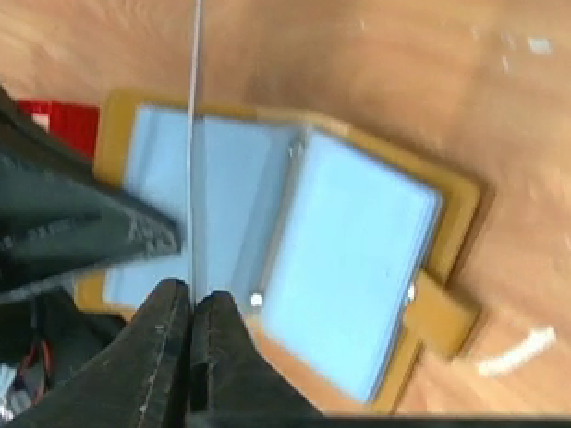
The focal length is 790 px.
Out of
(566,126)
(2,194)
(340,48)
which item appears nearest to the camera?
(566,126)

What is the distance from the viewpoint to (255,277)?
0.330 m

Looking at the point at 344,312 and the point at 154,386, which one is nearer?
the point at 154,386

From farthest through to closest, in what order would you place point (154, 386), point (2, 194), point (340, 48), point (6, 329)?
point (6, 329), point (340, 48), point (2, 194), point (154, 386)

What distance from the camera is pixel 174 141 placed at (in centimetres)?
30.1

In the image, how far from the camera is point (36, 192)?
30.0 centimetres

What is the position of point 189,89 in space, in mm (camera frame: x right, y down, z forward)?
(-51, -66, 417)

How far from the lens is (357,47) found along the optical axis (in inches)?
13.19

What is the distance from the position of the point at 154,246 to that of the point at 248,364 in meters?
0.221

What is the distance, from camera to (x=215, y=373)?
9.7cm

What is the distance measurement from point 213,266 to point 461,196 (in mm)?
102

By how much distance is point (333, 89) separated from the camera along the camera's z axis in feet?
1.128

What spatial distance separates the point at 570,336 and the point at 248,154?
0.429 ft

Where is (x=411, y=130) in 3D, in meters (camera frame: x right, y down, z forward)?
(0.049, -0.033, 0.315)

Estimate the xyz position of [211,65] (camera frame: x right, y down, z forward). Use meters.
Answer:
(-0.038, -0.076, 0.403)

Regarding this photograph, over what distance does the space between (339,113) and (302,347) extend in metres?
0.100

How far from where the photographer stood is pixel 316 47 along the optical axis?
13.83 inches

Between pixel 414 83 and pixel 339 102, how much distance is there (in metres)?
0.039

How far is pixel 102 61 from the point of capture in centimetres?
47.9

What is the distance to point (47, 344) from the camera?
50.0cm

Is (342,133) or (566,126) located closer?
(566,126)

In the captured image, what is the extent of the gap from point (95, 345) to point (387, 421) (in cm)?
45.6

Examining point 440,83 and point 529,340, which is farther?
point 440,83
